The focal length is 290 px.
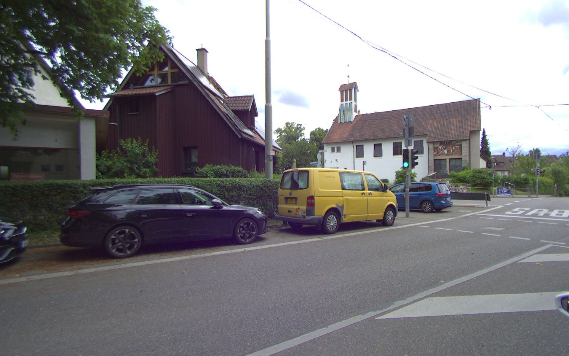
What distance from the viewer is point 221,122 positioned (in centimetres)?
1578

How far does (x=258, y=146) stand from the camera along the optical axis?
19323 mm

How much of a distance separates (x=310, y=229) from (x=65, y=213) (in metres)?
6.18

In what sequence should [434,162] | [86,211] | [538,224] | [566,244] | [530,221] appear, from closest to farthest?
[86,211], [566,244], [538,224], [530,221], [434,162]

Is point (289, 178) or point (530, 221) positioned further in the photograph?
point (530, 221)

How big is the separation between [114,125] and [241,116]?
707 centimetres

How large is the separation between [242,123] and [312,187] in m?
11.4

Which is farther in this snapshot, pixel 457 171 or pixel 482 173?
pixel 457 171

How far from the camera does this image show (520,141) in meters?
65.7

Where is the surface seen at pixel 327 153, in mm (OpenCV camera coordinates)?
(7779, -4909, 55995)

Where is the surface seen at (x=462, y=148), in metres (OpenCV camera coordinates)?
(25.32, -4.38, 42.02)

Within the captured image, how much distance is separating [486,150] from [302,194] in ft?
293

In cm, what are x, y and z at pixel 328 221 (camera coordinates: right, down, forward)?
(127, 120, 882)

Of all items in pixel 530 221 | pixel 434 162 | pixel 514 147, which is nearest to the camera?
pixel 530 221

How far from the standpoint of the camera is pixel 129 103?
15501 mm

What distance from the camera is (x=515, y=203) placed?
18385 mm

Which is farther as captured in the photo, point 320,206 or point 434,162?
point 434,162

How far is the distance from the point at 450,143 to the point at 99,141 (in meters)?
44.4

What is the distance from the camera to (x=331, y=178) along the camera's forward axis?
9032 millimetres

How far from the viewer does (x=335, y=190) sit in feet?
29.4

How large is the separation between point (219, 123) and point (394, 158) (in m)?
40.0

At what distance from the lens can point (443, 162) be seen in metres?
44.2

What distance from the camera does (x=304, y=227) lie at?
9.58 metres
